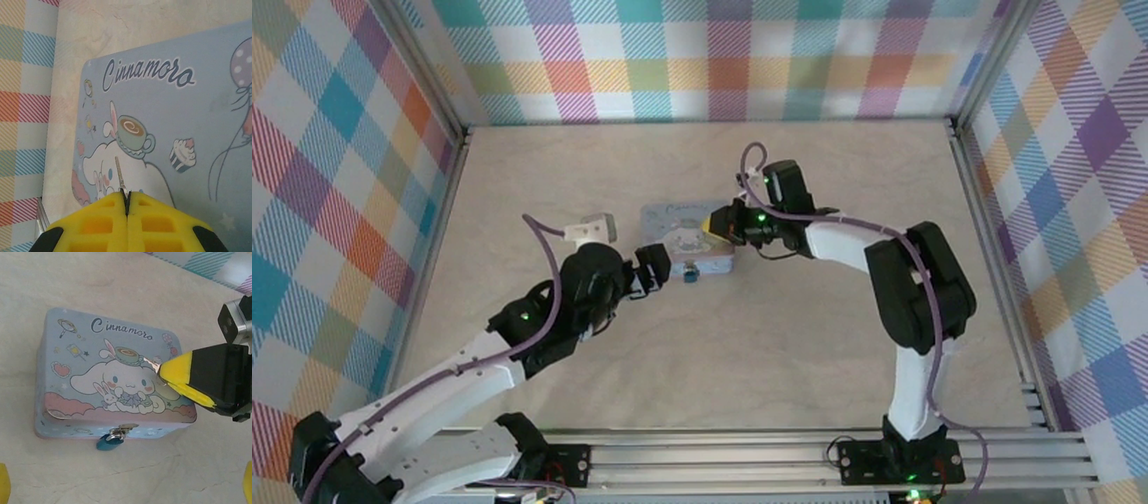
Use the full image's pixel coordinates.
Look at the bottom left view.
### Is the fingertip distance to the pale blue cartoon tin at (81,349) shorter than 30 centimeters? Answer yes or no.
yes

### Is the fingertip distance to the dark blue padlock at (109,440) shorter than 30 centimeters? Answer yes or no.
yes

